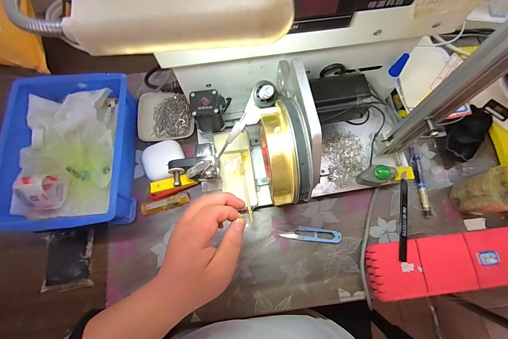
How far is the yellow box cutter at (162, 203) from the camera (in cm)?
42.6
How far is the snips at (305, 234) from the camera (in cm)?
42.2
